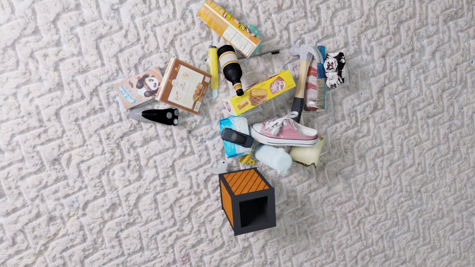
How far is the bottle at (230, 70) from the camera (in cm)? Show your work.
Edges: (223, 45), (240, 95)
True size across the view ≈ 17.2 cm
Apparent size = √((240 - 223)² + (95 - 45)²) = 53 px
Focal length ≈ 340 px
Depth = focal length × true size / apparent size = 340 × 17.2 / 53 = 110.3 cm
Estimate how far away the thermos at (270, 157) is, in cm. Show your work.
Edges: (257, 145), (290, 167)
True size across the view ≈ 13.2 cm
Apparent size = √((290 - 257)² + (167 - 145)²) = 40 px
Depth = focal length × true size / apparent size = 340 × 13.2 / 40 = 112.2 cm
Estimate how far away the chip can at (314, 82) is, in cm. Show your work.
Edges: (317, 45), (316, 111)
True size across the view ≈ 23.4 cm
Apparent size = √((317 - 316)² + (111 - 45)²) = 66 px
Depth = focal length × true size / apparent size = 340 × 23.4 / 66 = 120.5 cm
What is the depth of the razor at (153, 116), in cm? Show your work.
Edges: (129, 112), (178, 117)
True size across the view ≈ 16.1 cm
Apparent size = √((178 - 129)² + (117 - 112)²) = 49 px
Depth = focal length × true size / apparent size = 340 × 16.1 / 49 = 111.7 cm
